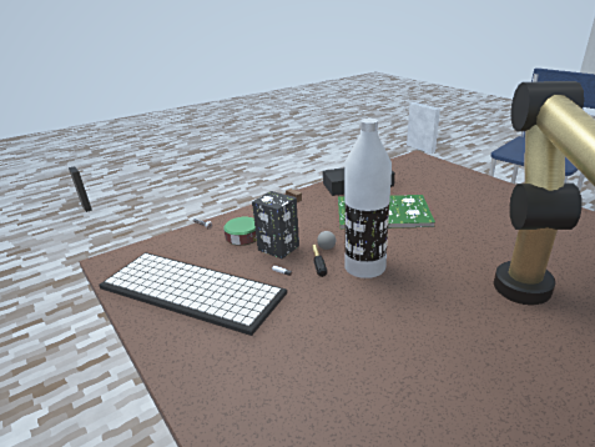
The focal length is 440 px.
the can located at (240, 231) depth:
40.1 in
pixel (399, 216) or the bottle located at (367, 204) nearer camera:
The bottle located at (367, 204)
deeper of the box located at (276, 224) and pixel (150, 226):
Pixel (150, 226)
distance camera to pixel (393, 398):
24.5 in
depth to the keyboard located at (196, 292):
33.7 in
